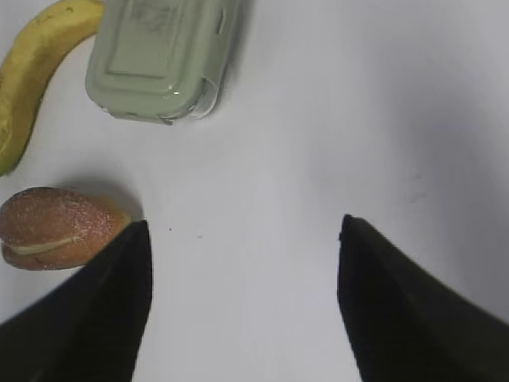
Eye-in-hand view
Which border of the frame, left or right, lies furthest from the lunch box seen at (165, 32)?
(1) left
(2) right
(2)
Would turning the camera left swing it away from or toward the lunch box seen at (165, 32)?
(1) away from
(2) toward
(2)
